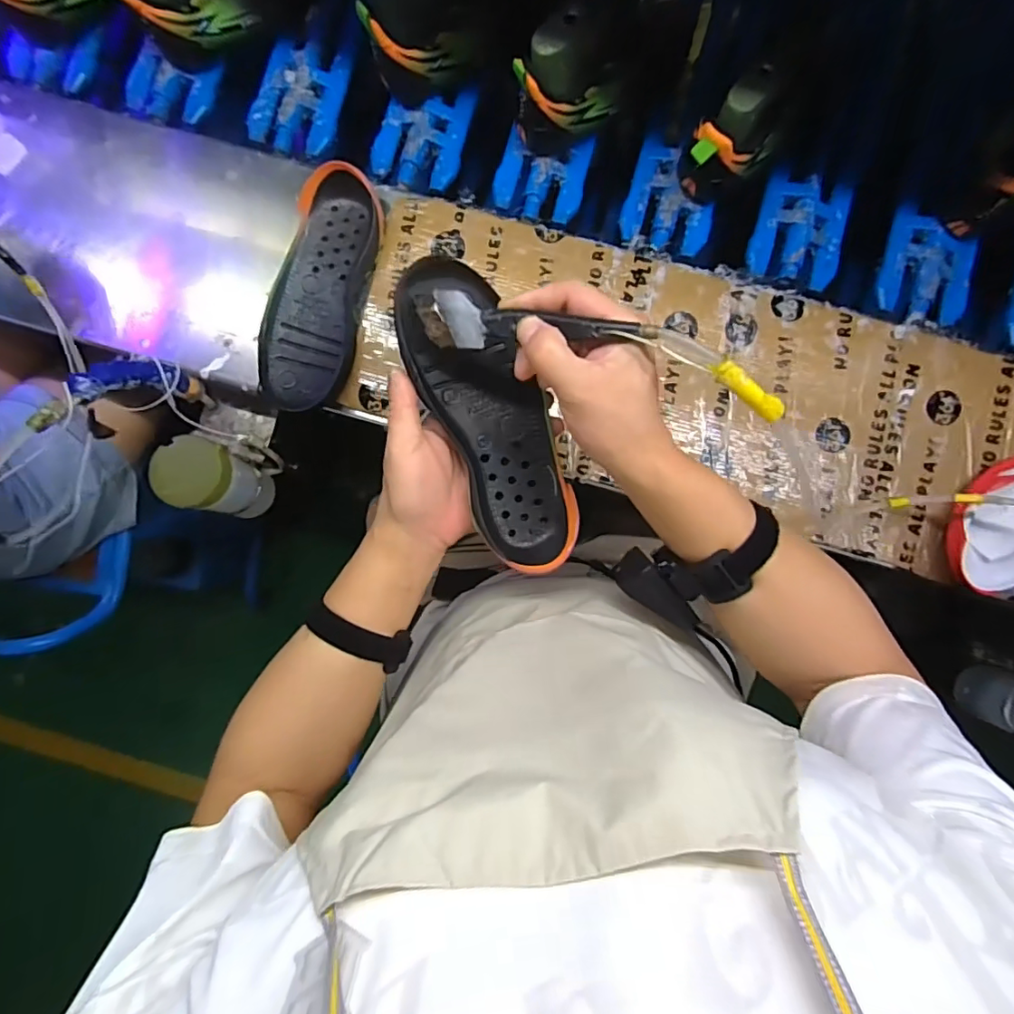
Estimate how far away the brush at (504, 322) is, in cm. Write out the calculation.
Opposite edges: (435, 313), (773, 394)
Actual size across the line of sight ≈ 21.0 cm
Size in pixels = √((773 − 435)² + (394 − 313)²) = 348 px
Focal length ≈ 530 px
Distance = focal length × actual size ÷ size in pixels = 530 × 21.0 ÷ 348 = 32.0 cm
